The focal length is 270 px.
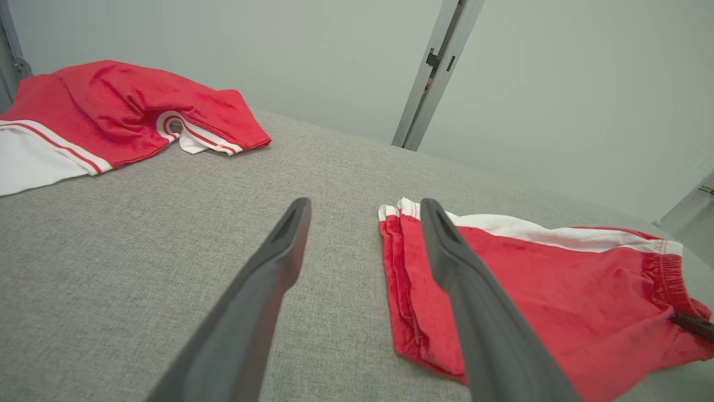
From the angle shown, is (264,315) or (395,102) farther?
(395,102)

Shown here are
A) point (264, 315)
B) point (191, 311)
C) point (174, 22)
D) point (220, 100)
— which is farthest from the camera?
point (174, 22)

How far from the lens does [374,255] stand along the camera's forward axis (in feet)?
0.767

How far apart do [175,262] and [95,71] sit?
0.234 m

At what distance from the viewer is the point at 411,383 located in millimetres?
167

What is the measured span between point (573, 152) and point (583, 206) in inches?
15.79

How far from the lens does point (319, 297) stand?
0.192m

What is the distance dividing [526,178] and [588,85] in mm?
282

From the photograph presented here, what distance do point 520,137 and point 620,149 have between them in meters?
0.308

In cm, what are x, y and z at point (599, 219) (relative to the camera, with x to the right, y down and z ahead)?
(39.7, 4.3, 43.0)

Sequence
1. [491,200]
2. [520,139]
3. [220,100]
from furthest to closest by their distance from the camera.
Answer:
[520,139], [491,200], [220,100]

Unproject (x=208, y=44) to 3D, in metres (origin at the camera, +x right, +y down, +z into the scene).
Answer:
(-0.347, -0.346, 0.618)

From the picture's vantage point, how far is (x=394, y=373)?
16.8 cm

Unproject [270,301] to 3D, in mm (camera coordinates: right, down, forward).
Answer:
(-22, 28, 68)

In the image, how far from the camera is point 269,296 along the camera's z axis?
0.223 ft

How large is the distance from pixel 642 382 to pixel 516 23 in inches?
26.17

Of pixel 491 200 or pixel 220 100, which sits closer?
pixel 220 100

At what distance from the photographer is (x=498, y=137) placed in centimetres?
73.8

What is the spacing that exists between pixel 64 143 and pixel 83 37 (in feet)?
2.060

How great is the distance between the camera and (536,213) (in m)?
0.376

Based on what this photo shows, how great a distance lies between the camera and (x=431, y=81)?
67.0 centimetres

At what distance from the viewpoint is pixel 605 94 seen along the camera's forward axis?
666 mm
